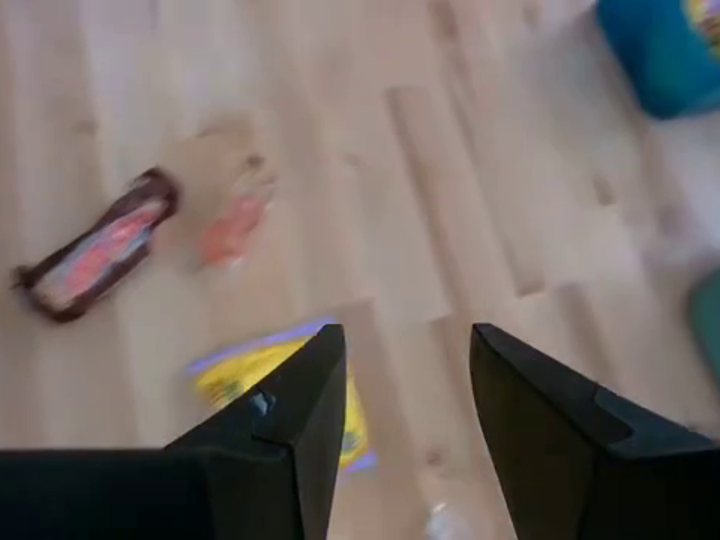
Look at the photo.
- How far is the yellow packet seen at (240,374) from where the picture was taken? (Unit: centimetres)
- Its depth is about 25.2 centimetres.
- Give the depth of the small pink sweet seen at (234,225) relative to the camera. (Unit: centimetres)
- Close to 27.8 centimetres.
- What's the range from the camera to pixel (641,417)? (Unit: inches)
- 2.6 inches or so.
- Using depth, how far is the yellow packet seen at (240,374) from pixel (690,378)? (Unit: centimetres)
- It's about 26.5 centimetres.
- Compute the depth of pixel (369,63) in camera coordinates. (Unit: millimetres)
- 325 millimetres.
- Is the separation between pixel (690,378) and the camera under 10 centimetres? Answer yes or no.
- No
